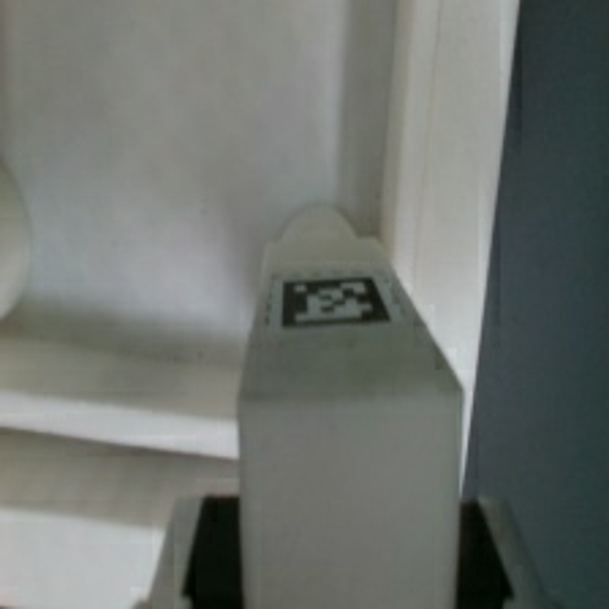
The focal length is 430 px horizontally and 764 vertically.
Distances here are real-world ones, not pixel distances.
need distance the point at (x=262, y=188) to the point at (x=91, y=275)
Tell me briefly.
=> Around 61 millimetres.
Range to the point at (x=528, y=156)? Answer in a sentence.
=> The camera is 146 millimetres from the point at (x=528, y=156).
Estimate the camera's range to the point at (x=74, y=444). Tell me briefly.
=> 149 millimetres from the camera.
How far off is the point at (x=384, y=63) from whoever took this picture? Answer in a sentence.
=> I'd say 140 millimetres.
